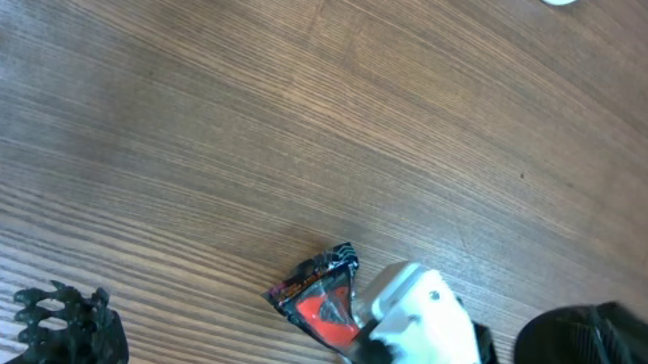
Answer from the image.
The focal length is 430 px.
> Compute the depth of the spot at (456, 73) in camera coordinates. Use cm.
39.4 cm
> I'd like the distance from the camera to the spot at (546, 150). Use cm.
43.5 cm
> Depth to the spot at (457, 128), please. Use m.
0.398 m
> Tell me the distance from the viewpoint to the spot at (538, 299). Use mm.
441 mm
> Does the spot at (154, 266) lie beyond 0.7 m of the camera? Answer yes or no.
no
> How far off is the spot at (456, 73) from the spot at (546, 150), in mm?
135 mm
